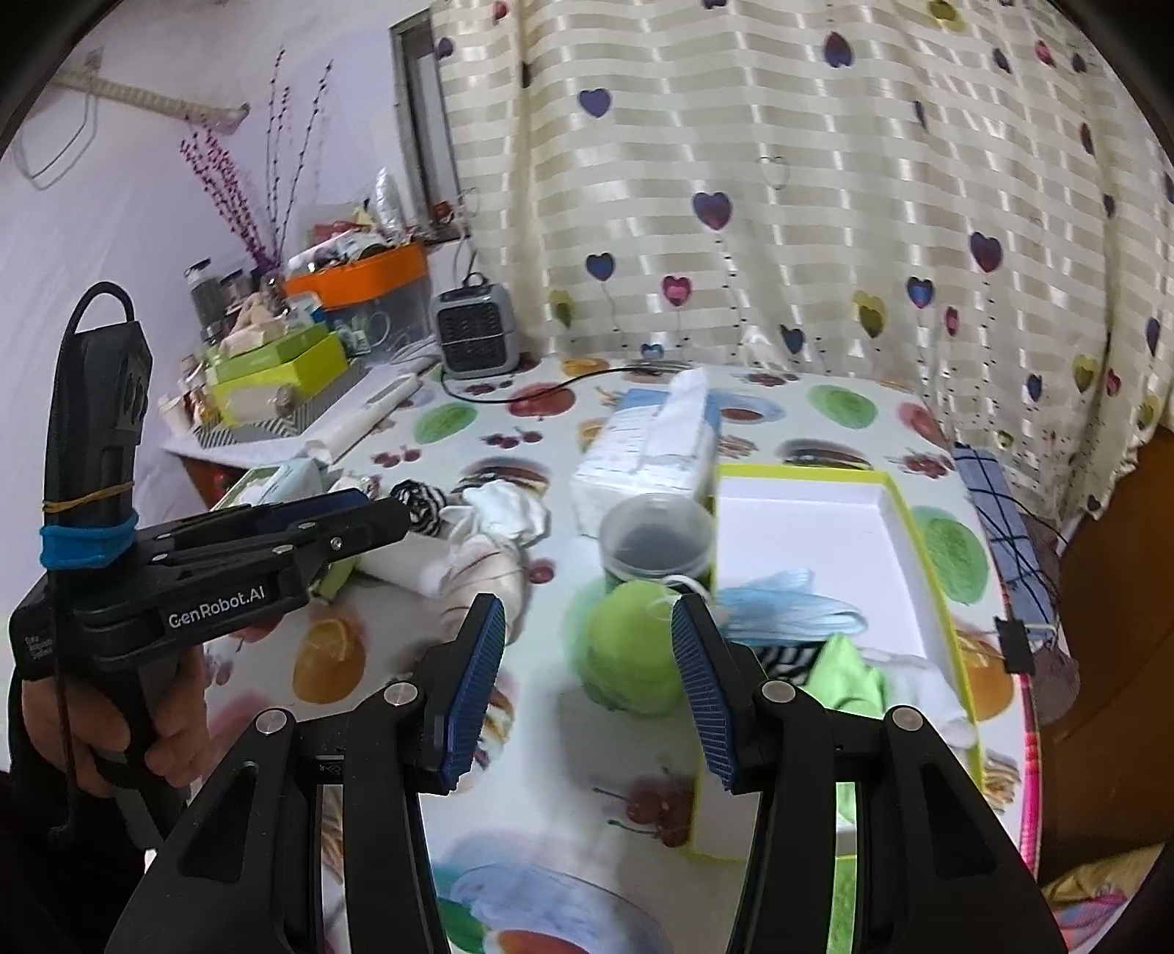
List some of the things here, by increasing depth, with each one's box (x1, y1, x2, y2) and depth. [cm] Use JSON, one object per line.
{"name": "green cloth", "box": [803, 634, 886, 824], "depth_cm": 17.6}
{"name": "blue face mask", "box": [716, 569, 867, 648], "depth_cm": 20.3}
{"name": "clear plastic cup", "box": [598, 493, 714, 591], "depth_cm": 25.7}
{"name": "tissue pack", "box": [571, 379, 721, 538], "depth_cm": 29.7}
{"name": "yellow green box", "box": [216, 323, 329, 383], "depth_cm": 62.5}
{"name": "yellow green box", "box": [211, 333, 347, 426], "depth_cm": 64.0}
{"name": "orange storage box", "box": [285, 242, 427, 310], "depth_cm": 68.6}

